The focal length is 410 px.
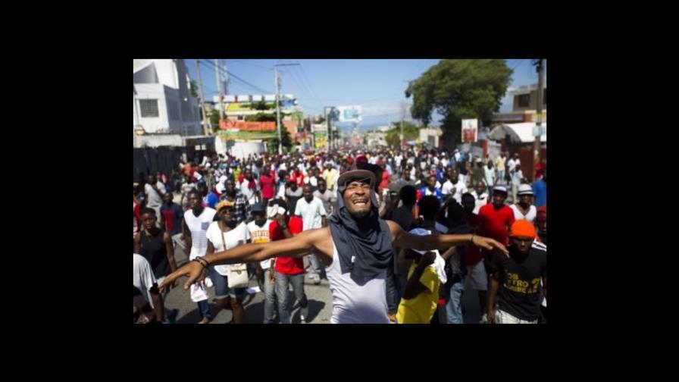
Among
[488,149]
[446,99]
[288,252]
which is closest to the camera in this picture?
[288,252]

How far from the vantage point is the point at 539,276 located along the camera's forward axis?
11.4 feet

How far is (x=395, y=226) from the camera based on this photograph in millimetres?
2797

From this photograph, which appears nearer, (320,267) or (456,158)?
(320,267)

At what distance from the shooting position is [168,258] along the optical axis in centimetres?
468

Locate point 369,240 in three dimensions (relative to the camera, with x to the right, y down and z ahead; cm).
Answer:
(19, 31, 255)

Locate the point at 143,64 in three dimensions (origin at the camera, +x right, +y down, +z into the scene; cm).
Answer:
(-1582, -1025, 3281)

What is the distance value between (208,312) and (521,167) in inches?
793

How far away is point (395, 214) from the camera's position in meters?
5.05

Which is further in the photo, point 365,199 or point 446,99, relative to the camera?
point 446,99

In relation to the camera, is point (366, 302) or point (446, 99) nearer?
point (366, 302)

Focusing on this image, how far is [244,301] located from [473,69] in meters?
35.6

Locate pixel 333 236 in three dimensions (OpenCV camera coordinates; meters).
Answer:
(-0.04, 0.28, 2.57)

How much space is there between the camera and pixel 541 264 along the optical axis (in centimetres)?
344

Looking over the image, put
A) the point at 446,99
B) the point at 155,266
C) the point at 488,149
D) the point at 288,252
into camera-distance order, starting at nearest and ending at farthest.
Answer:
the point at 288,252
the point at 155,266
the point at 488,149
the point at 446,99

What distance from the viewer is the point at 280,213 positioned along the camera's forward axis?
4945mm

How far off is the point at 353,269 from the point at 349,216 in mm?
332

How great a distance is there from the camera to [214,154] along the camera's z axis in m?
28.3

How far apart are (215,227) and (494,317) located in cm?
314

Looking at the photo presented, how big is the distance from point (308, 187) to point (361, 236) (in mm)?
4341

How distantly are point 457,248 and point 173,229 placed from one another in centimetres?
477

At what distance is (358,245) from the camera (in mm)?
2539

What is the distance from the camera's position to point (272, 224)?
16.6 ft
